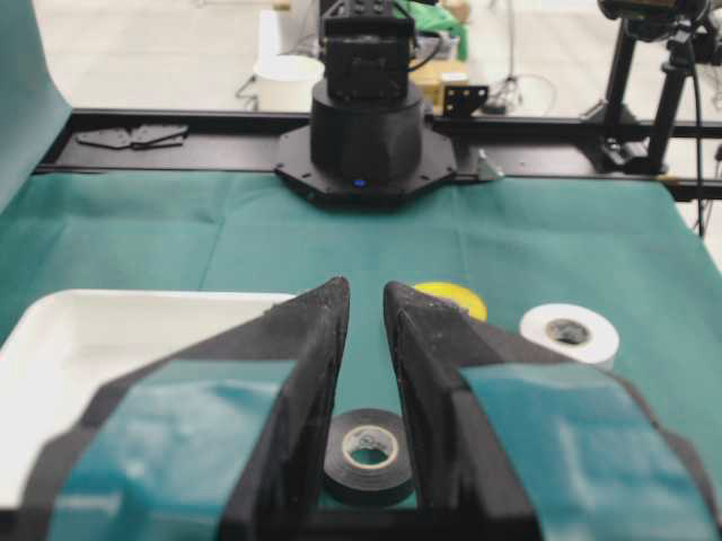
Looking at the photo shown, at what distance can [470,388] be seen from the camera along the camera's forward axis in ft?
0.24

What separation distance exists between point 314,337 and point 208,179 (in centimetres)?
71.7

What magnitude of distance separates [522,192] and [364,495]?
1.485 feet

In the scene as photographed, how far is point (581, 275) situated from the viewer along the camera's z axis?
2.176 ft

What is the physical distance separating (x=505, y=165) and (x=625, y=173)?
0.15 m

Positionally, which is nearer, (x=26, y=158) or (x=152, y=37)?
(x=26, y=158)

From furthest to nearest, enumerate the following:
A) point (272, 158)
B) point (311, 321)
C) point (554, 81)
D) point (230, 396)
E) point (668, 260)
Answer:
point (554, 81) → point (272, 158) → point (668, 260) → point (311, 321) → point (230, 396)

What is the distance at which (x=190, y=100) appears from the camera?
3210mm

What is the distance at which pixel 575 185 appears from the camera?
2.646ft

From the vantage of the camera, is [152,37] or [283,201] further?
[152,37]

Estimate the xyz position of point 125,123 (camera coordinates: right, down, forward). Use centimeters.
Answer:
(-28.1, -18.0, 90.6)

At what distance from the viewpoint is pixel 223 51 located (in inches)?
147.98

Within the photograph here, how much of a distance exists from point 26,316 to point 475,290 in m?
0.36

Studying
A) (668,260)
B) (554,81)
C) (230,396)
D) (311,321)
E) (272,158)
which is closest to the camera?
(230,396)

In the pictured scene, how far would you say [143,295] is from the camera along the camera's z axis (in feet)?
1.76

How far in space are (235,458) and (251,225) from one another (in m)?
0.66

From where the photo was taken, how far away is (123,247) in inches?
26.32

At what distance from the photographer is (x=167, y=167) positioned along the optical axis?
0.81 m

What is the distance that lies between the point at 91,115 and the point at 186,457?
91.8 cm

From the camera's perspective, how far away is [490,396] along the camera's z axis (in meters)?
0.07

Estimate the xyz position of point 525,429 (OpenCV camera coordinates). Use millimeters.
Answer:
(17, 15, 67)

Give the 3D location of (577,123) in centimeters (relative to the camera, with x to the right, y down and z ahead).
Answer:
(30.0, -18.7, 94.0)

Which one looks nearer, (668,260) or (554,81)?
(668,260)
